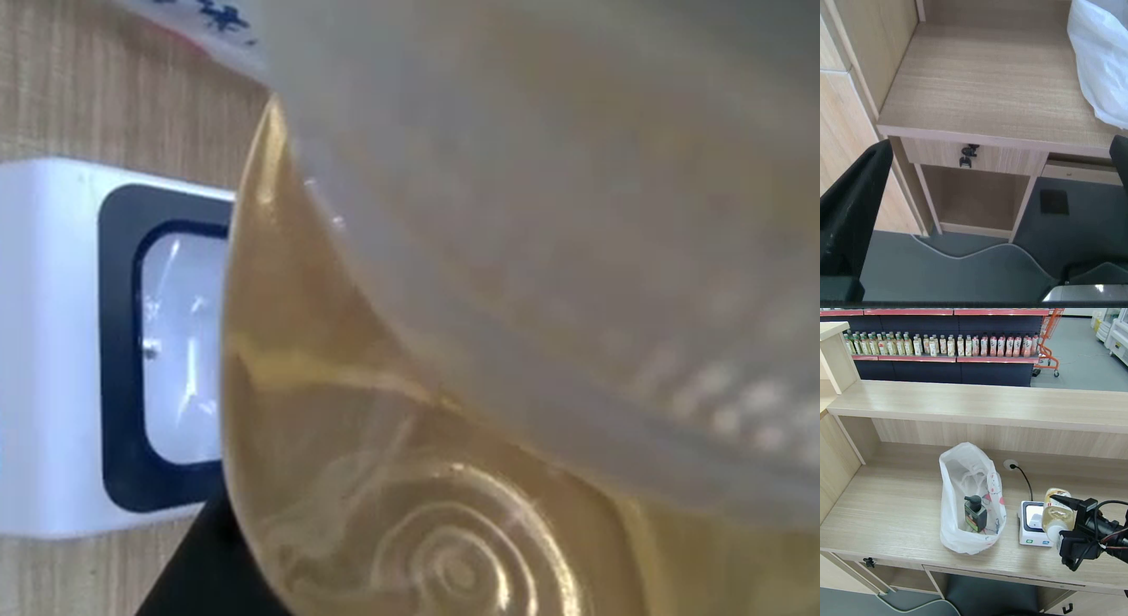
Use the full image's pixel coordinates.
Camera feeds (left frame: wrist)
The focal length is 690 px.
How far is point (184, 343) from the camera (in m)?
0.188
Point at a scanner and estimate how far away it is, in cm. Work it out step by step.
Position in the image: (9, 351)
Endpoints: (77, 161), (77, 536)
Span in pixels = 536 - 161 = 375 px
Physical span ≈ 9.1 cm
Distance from the camera = focal length · physical span / span in pixels = 690 · 9.1 / 375 = 16.7 cm
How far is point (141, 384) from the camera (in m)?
0.177
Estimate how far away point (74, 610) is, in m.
0.220
